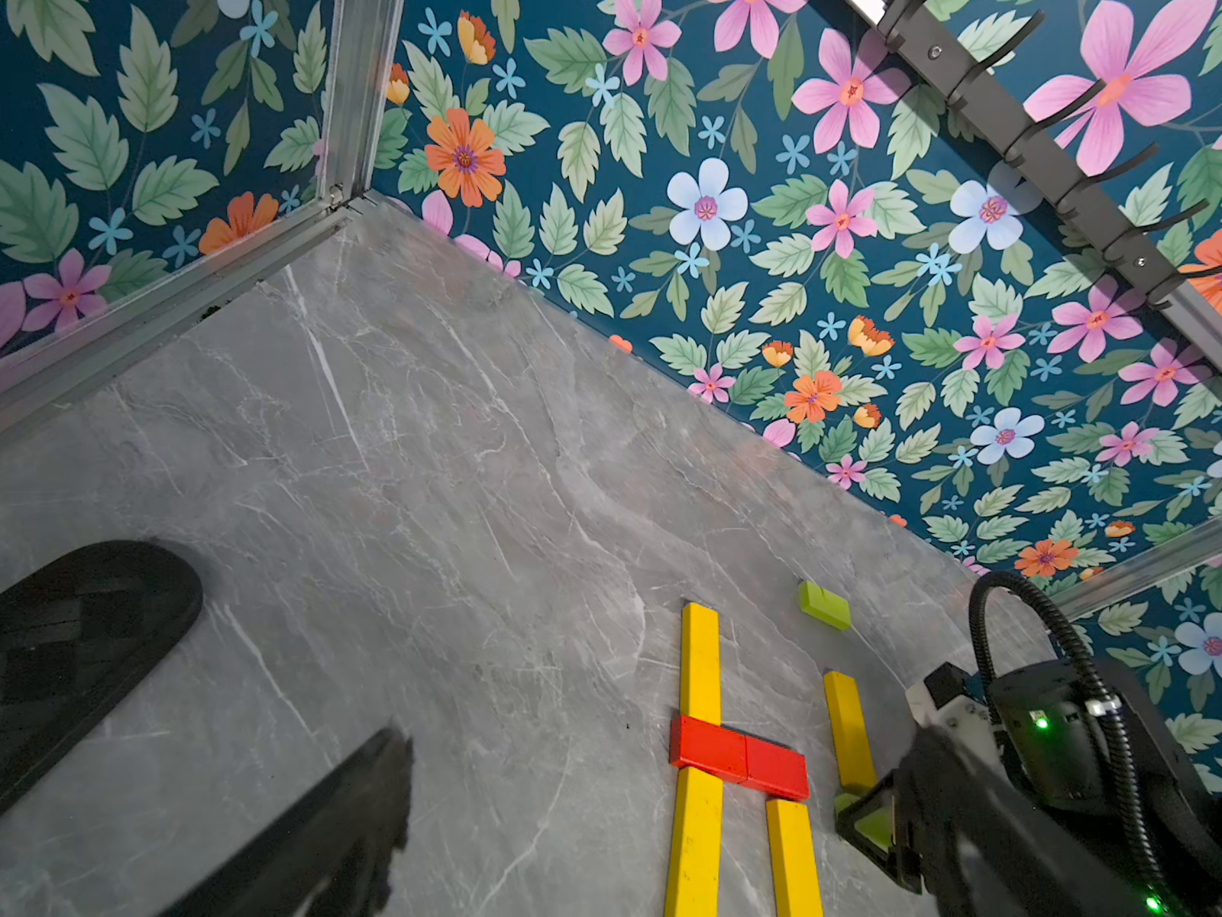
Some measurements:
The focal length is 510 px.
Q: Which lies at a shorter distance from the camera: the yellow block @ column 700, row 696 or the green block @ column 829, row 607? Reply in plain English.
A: Comparing the yellow block @ column 700, row 696 with the green block @ column 829, row 607, the nearer to the camera is the yellow block.
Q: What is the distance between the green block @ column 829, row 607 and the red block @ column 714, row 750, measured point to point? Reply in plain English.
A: Going straight from the green block @ column 829, row 607 to the red block @ column 714, row 750 covers 22 cm.
